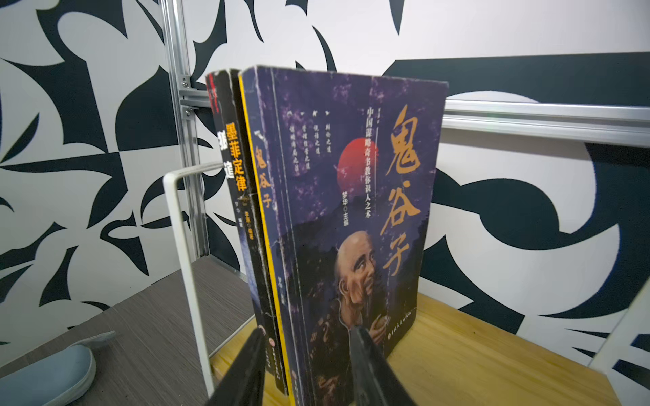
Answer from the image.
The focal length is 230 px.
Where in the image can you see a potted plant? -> This photo doesn't show any potted plant.
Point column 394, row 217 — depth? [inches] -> Maybe 7.0 in.
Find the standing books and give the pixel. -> column 351, row 210
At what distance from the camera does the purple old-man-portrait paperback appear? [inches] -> Approximately 5.7 in.
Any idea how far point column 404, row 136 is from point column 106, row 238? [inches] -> I get 24.8 in.
